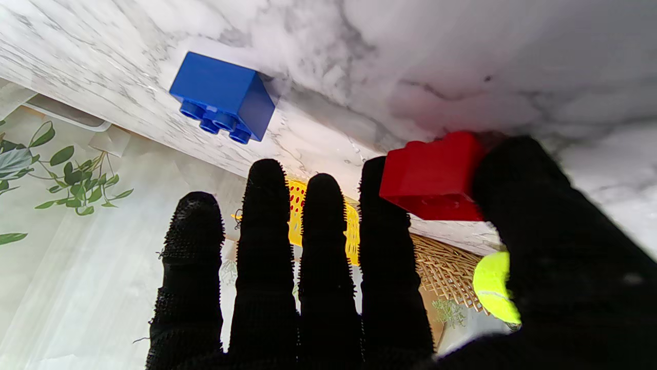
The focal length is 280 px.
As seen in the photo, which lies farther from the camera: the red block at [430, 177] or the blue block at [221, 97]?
the blue block
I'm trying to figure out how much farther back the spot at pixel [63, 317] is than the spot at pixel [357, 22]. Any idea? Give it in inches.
21.1 in
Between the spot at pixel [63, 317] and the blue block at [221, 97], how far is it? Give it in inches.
31.0 in
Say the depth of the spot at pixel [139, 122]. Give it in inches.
14.4 in
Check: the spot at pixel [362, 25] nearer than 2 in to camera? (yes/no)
no
